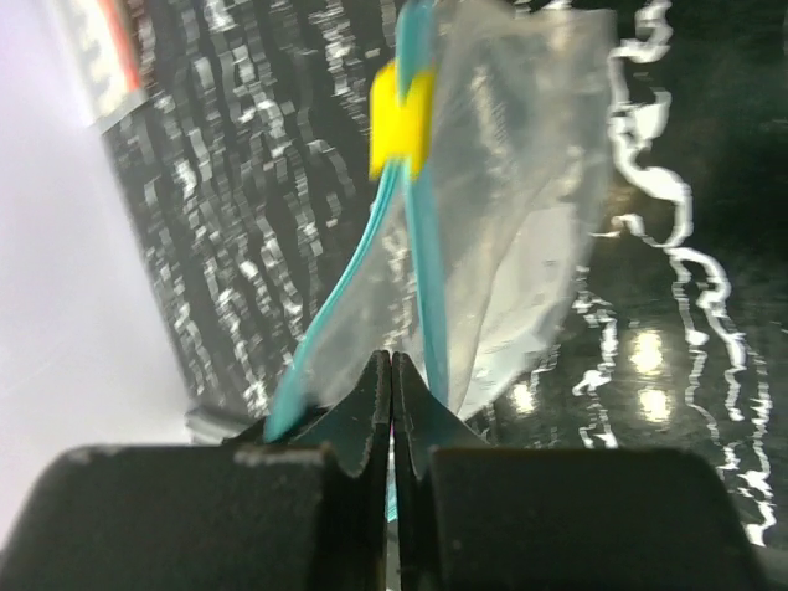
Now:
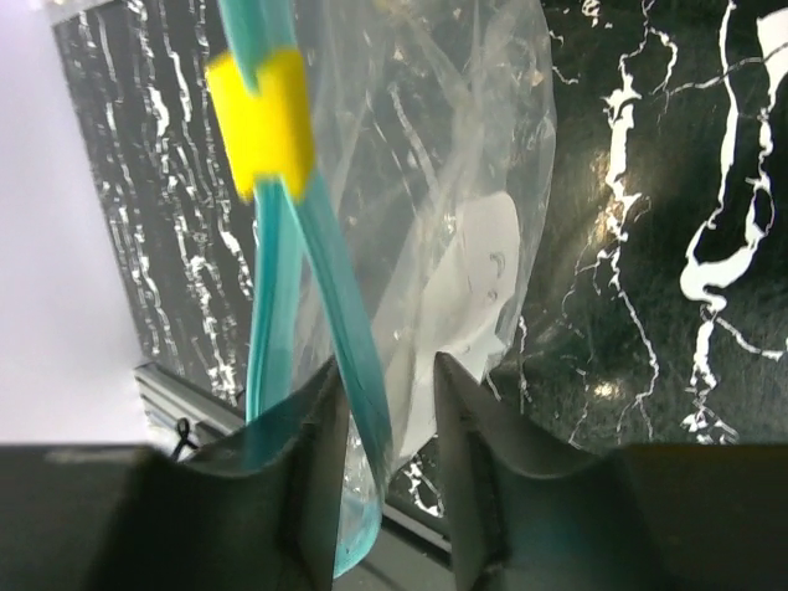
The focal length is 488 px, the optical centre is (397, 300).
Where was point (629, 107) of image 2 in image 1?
[485, 89]
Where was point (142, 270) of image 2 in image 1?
[182, 318]
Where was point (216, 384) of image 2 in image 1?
[250, 404]
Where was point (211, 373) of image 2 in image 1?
[245, 395]
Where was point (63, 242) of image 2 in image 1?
[117, 307]
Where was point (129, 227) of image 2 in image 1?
[170, 283]
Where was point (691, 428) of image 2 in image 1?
[581, 310]
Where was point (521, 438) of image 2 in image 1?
on the gripper
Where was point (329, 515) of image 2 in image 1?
on the gripper
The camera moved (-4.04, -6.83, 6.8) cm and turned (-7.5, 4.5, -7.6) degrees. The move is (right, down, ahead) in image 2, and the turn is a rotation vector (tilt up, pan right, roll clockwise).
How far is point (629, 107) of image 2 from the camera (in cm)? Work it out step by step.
In image 1: (485, 89)
Lens distortion: small
With the camera's turn undone = (485, 89) rotated by (7.5, -4.5, 7.6) degrees = (483, 24)
Shift in x = 483 - 629 = -146 px
Pixels from centre = 483 - 397 = 86 px
Depth = (focal length * move right - pixels from centre * move ahead) / shift = (488 * (-4.04) - 86 * 6.8) / (-146) = (-1971.52 - 584.8) / (-146) = -2556.32 / (-146) = 17.5 cm
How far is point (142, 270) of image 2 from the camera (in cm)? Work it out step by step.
In image 1: (182, 318)
Lens distortion: small
With the camera's turn undone = (182, 318) rotated by (7.5, -4.5, 7.6) degrees = (136, 221)
Shift in y = 221 - 270 = -49 px
Pixels from centre = 221 - 300 = -79 px
Depth = (focal length * move down - pixels from centre * move ahead) / shift = (488 * (-6.83) - (-79) * 6.8) / (-49) = (-3333.04 - (-537.2)) / (-49) = -2795.84 / (-49) = 57.1 cm
